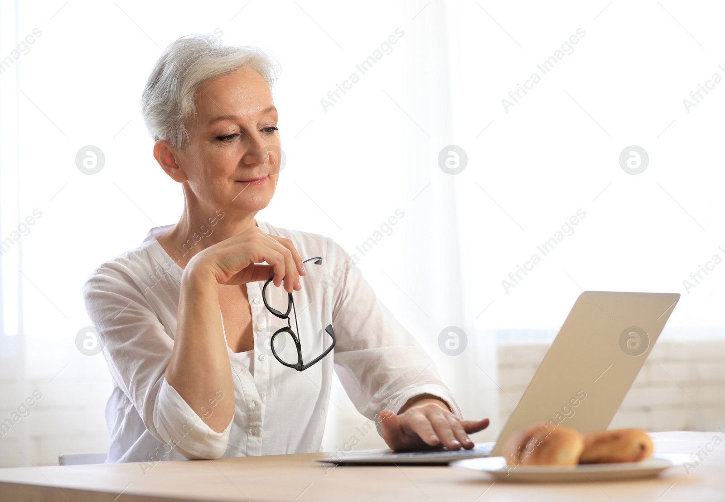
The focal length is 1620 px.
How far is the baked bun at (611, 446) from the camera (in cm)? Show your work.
Edges: (584, 447), (653, 443)
Real span ≈ 6.7 cm
Span in pixels = √((653 − 584)² + (447 − 443)²) = 69 px
Depth = focal length × real span ÷ span in pixels = 1620 × 6.7 ÷ 69 = 157.3 cm
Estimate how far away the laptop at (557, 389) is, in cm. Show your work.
Edges: (318, 460), (678, 296)
Real span ≈ 41.2 cm
Span in pixels = √((678 − 318)² + (460 − 296)²) = 396 px
Depth = focal length × real span ÷ span in pixels = 1620 × 41.2 ÷ 396 = 168.5 cm
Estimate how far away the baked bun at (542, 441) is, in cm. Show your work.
Edges: (503, 447), (583, 447)
Real span ≈ 7.7 cm
Span in pixels = 583 − 503 = 80 px
Depth = focal length × real span ÷ span in pixels = 1620 × 7.7 ÷ 80 = 155.9 cm
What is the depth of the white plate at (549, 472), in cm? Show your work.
Edges: (452, 466), (674, 465)
Real span ≈ 20.9 cm
Span in pixels = √((674 − 452)² + (466 − 465)²) = 222 px
Depth = focal length × real span ÷ span in pixels = 1620 × 20.9 ÷ 222 = 152.5 cm
